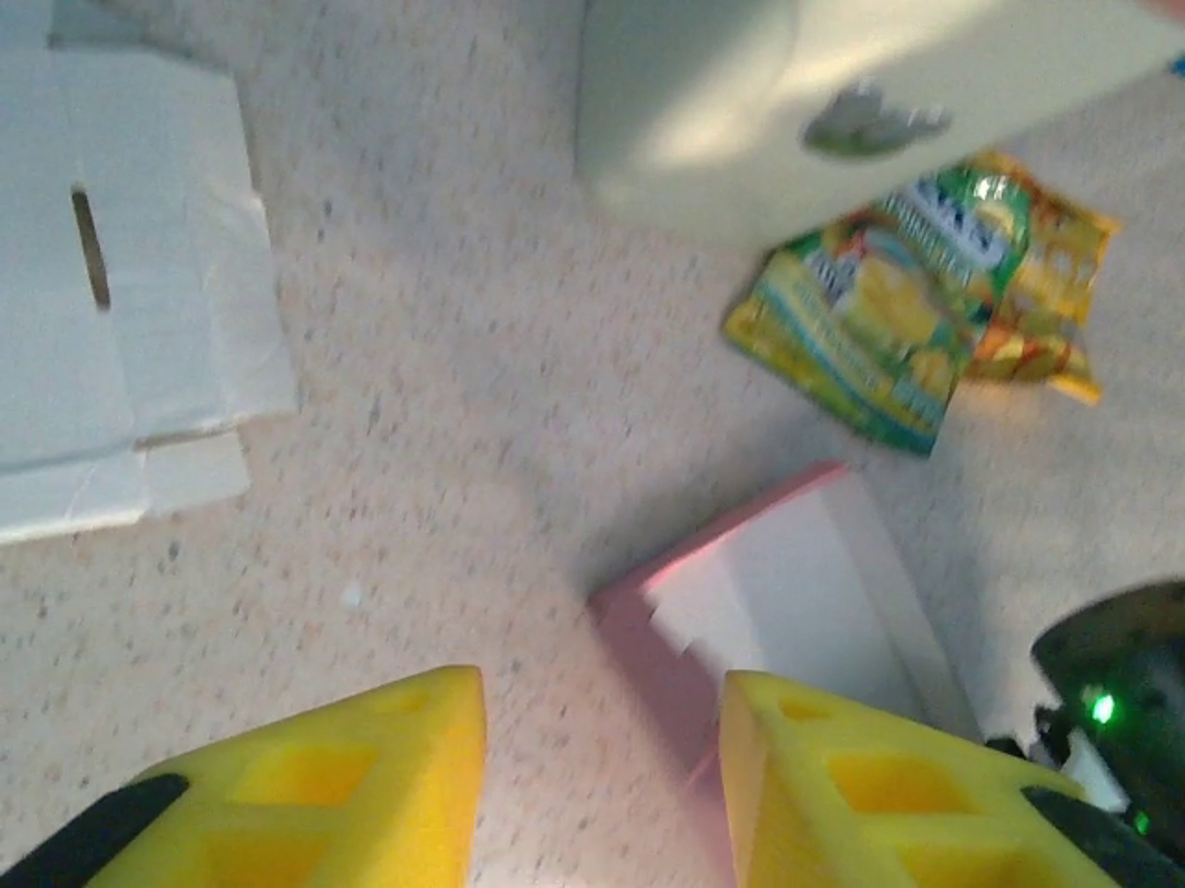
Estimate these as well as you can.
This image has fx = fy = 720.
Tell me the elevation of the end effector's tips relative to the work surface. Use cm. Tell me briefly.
The tips are 21 centimeters up.
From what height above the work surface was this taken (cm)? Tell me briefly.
It's 29 centimeters up.
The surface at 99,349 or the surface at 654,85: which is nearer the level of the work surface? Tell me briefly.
The surface at 99,349 is lower.
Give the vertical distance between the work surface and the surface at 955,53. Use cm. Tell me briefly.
Its height is 16 centimeters.
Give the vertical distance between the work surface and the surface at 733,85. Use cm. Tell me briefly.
Its height is 11 centimeters.
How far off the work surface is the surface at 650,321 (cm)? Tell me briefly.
It's 0 centimeters up.
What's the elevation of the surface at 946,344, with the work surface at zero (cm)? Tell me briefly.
It's 4 centimeters up.
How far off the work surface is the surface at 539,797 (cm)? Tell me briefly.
Its height is 0 centimeters.
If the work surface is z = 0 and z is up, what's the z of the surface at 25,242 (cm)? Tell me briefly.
Its height is 2 centimeters.
